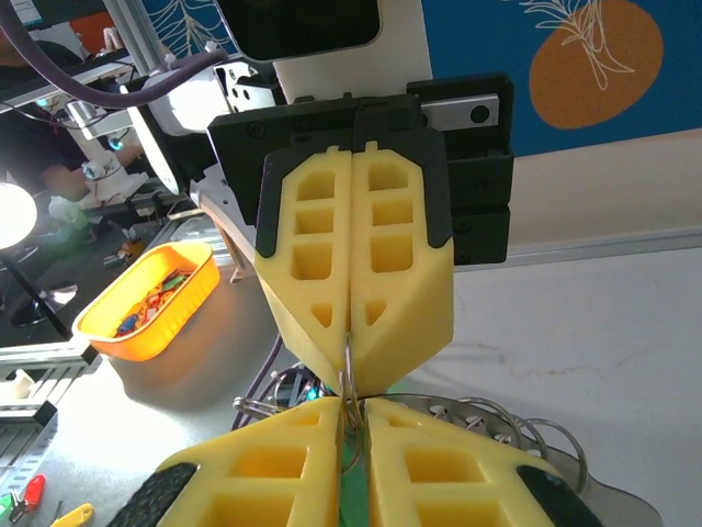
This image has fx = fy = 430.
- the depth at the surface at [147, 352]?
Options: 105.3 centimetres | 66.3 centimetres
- 66.3 centimetres
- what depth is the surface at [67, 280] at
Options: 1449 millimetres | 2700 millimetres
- 2700 millimetres
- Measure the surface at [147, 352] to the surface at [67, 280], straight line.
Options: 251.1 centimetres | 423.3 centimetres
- 251.1 centimetres
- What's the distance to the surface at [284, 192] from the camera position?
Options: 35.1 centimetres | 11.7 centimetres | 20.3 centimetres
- 11.7 centimetres
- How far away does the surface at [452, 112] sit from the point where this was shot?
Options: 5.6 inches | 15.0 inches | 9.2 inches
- 5.6 inches
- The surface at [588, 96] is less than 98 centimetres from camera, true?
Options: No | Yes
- Yes
